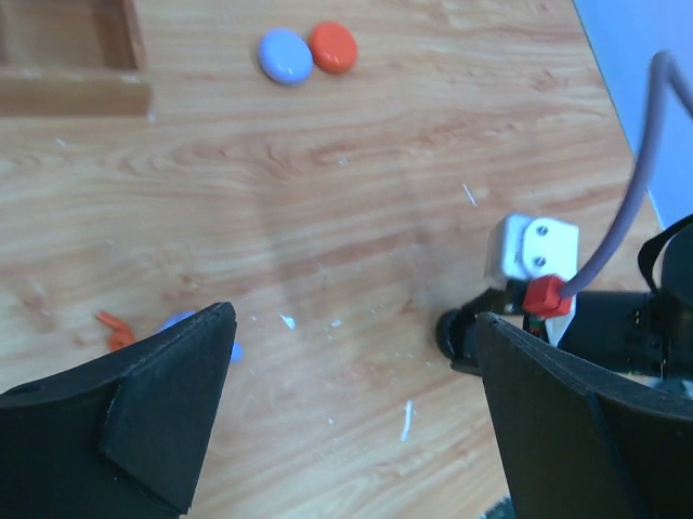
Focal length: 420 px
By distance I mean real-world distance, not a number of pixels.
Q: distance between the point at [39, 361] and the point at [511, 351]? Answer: Close to 282 millimeters.
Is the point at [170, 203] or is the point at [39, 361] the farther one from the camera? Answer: It's the point at [170, 203].
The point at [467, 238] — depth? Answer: It's roughly 453 millimeters from the lens.
